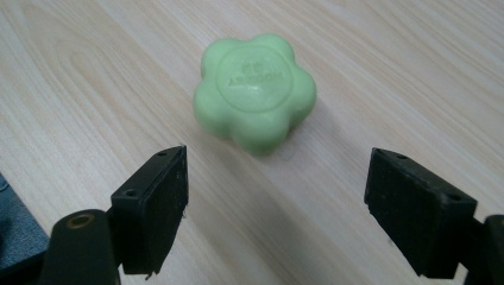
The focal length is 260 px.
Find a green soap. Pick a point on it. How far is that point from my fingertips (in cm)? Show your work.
Where the fingertips would meet: pixel (272, 157), depth: about 11.2 cm
Green soap: pixel (256, 92), depth: about 12.8 cm
Ahead = object depth - fingertip depth = 12.8 - 11.2 = 1.6 cm
Right of the fingertips: about -0.7 cm
Down from the fingertips: about -3.1 cm
Total distance = sqrt(ahead^2 + right^2 + down^2) = sqrt(1.6^2 + (-0.7)^2 + (-3.1)^2) = 3.6 cm
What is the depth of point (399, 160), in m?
0.083
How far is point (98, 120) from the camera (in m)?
0.156
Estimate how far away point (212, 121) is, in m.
0.128
